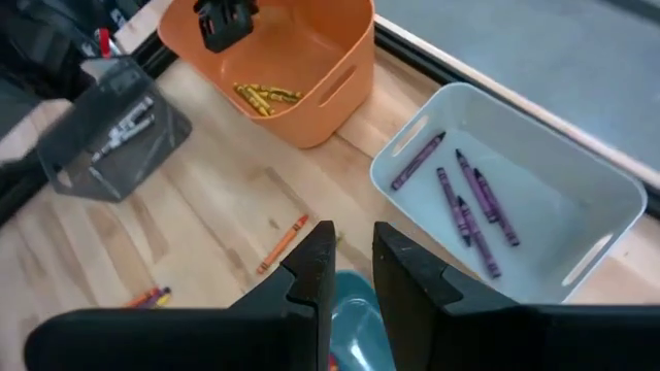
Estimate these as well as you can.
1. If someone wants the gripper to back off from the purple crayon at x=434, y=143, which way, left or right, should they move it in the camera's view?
left
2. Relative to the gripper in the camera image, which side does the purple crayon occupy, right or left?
right
